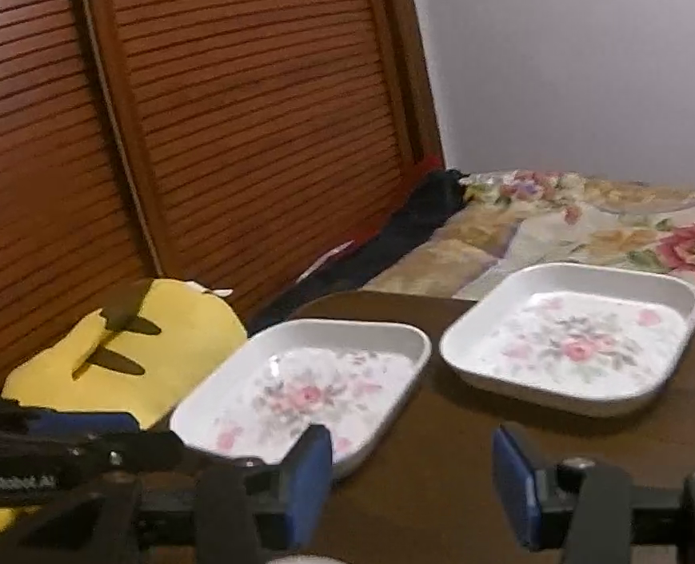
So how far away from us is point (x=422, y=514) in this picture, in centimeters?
About 27.6 cm.
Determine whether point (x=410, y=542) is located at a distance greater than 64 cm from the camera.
No
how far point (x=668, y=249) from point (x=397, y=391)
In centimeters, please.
The distance is about 90.5 cm.
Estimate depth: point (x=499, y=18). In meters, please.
2.066 m from the camera.
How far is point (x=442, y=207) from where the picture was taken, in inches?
About 51.5 in from the camera.
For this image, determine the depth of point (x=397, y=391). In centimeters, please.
Its depth is about 35.4 cm.
